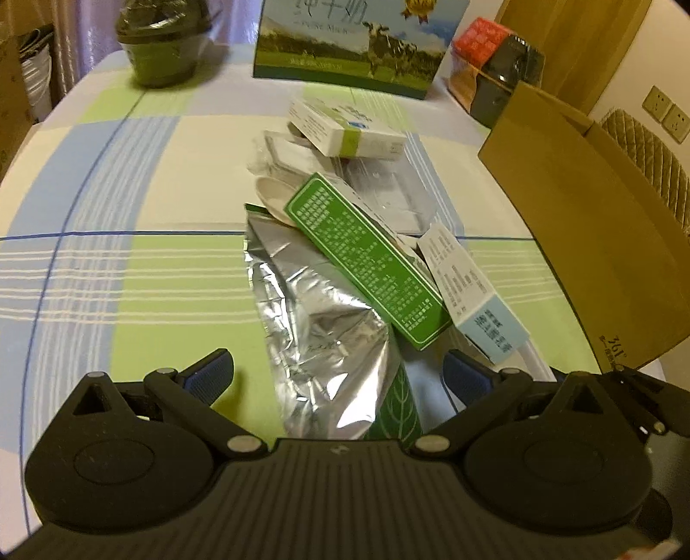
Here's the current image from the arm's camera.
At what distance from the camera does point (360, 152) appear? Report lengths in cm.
approximately 24.5 cm

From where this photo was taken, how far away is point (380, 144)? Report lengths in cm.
approximately 24.7 cm

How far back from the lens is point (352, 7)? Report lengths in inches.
approximately 12.1 in

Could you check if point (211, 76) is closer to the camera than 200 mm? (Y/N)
N

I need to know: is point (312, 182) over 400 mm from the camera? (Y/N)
N

